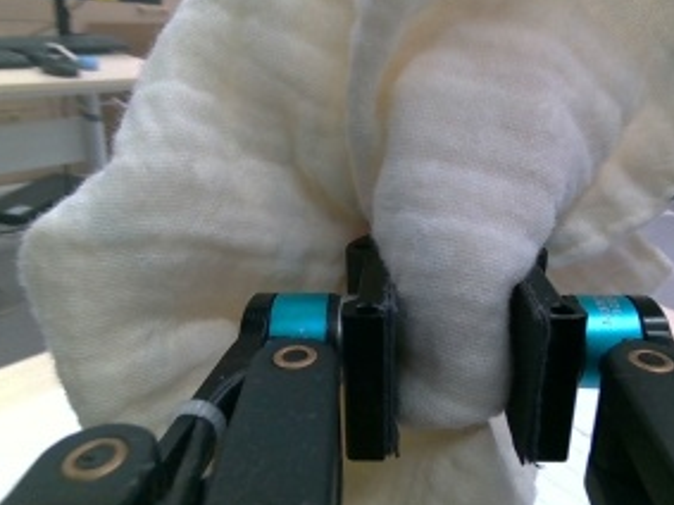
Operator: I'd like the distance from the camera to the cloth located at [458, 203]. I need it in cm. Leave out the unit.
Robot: 8.6
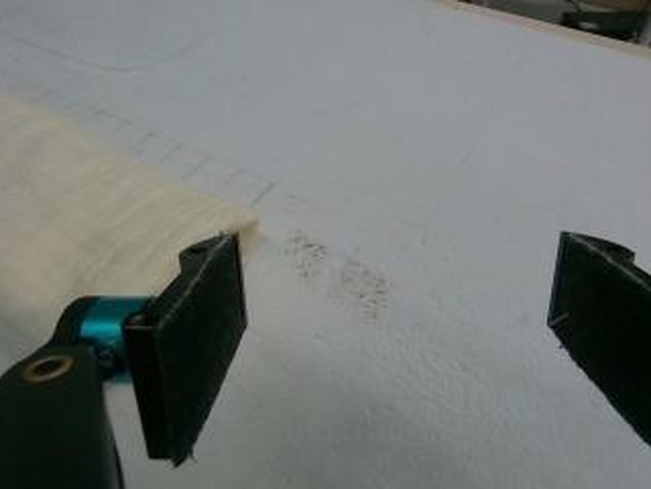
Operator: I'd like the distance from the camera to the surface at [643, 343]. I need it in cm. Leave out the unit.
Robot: 7.0
